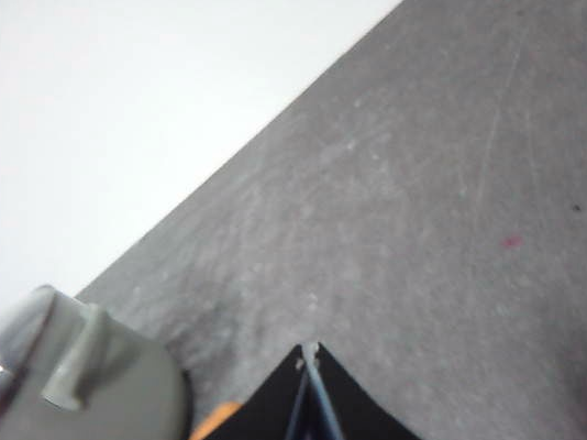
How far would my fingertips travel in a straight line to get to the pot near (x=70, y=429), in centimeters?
24.4 cm
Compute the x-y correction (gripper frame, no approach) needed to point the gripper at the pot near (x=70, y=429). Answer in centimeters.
left by 14.8 cm, then down by 13.7 cm
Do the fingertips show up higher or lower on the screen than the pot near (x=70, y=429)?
higher
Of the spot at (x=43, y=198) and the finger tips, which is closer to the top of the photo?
the spot at (x=43, y=198)
